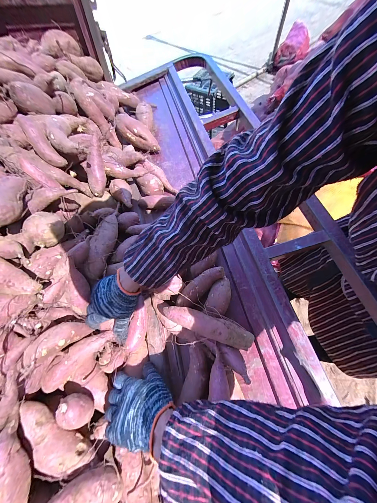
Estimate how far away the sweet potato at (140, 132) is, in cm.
65.5
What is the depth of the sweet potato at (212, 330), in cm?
35.0
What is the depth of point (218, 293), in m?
0.379
